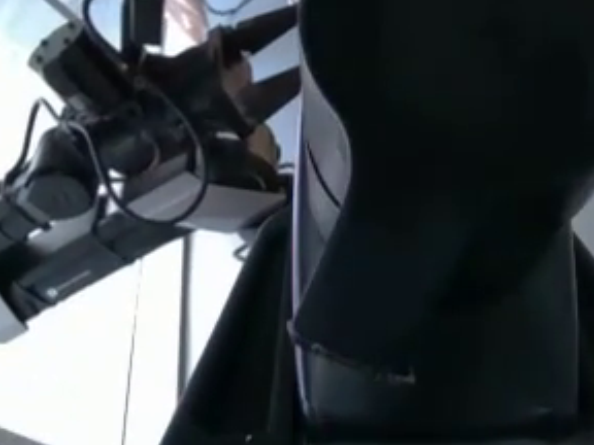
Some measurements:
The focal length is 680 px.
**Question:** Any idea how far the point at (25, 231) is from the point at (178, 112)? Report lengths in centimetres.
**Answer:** 19.1 cm.

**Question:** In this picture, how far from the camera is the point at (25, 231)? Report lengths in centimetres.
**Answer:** 63.8 cm.

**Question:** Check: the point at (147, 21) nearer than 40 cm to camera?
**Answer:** Nope.

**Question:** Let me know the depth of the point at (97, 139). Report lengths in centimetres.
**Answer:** 58.2 cm.

